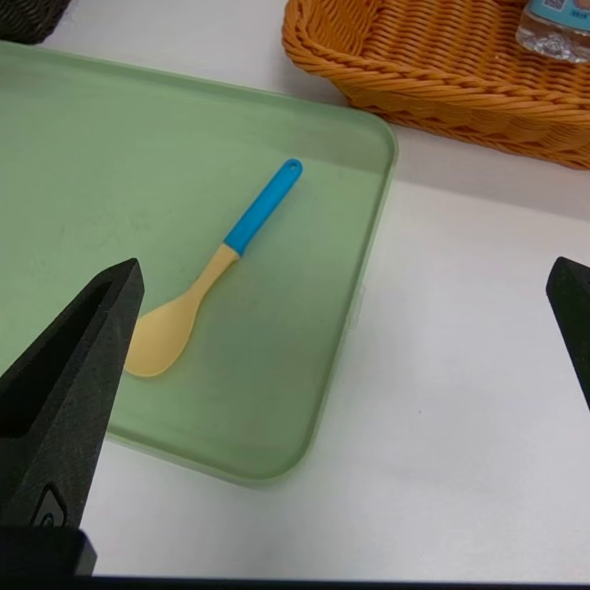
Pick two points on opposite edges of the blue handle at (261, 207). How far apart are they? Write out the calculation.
Real size ≈ 7.7 cm
Opposite edges: (232, 248), (297, 160)
Size in pixels = √((297 − 232)² + (248 − 160)²) = 109 px
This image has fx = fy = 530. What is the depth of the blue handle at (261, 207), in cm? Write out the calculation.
Distance = focal length × real size ÷ size in pixels = 530 × 7.7 ÷ 109 = 37.4 cm
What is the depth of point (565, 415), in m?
0.315
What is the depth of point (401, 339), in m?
0.340
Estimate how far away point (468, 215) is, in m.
0.366
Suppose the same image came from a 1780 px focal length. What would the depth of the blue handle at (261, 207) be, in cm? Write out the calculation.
Distance = focal length × real size ÷ size in pixels = 1780 × 7.7 ÷ 109 = 125.7 cm
